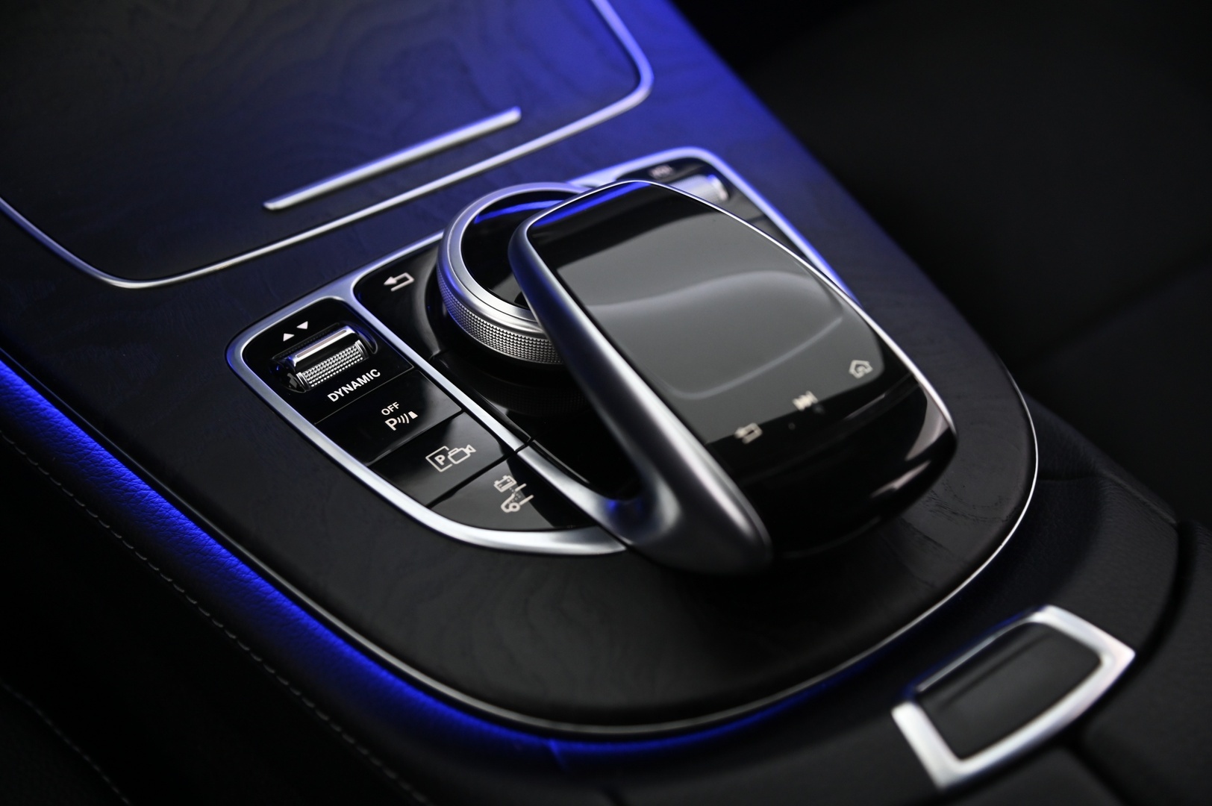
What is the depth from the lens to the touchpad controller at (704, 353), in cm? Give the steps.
Opposite edges: (622, 181), (760, 570)
Real size parallel to the image plane ≈ 9.3 cm
Apparent size = sqrt((760 - 622)^2 + (570 - 181)^2) = 413 px
Focal length ≈ 1850 px
Distance = focal length * real size / apparent size = 1850 * 9.3 / 413 = 41.7 cm
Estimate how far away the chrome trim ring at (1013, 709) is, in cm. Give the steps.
Opposite edges: (920, 762), (1111, 635)
Real size parallel to the image plane ≈ 4.7 cm
Apparent size = sqrt((1111 - 920)^2 + (762 - 635)^2) = 229 px
Distance = focal length * real size / apparent size = 1850 * 4.7 / 229 = 38.0 cm
